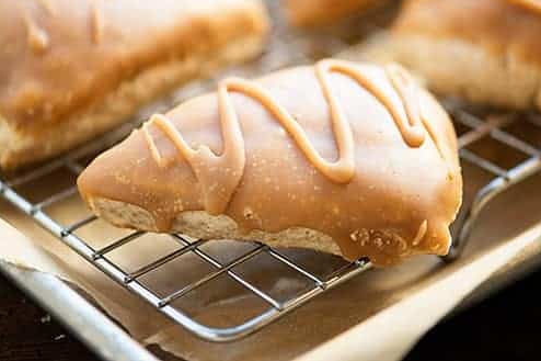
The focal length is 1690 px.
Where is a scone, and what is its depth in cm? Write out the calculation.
Position in the image: (291, 165)
Edges: (81, 175), (456, 161)
Apparent span = √((456 - 81)² + (175 - 161)²) = 375 px
Real span ≈ 8.8 cm
Depth = focal length · real span / apparent span = 1690 · 8.8 / 375 = 39.7 cm
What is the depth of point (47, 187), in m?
0.45
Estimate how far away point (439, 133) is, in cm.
41.3
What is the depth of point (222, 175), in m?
0.39
